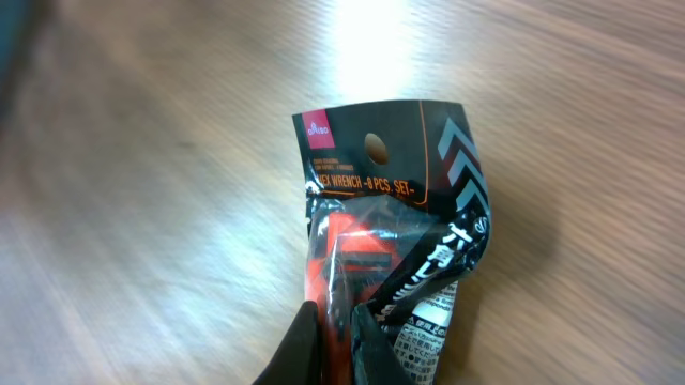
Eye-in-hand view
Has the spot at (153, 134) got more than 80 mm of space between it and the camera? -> Yes.
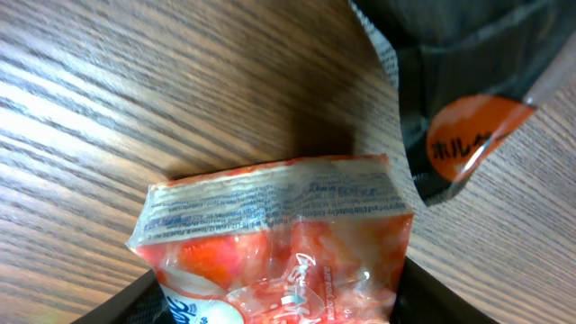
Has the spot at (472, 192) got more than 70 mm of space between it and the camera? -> Yes.
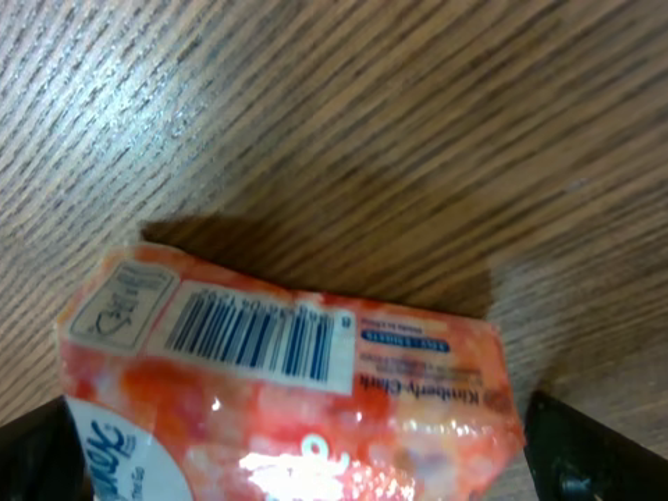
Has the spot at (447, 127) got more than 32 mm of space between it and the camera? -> Yes.
